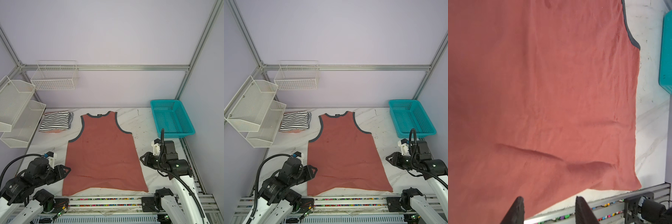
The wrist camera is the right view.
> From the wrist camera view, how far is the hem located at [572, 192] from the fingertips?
approximately 224 millimeters
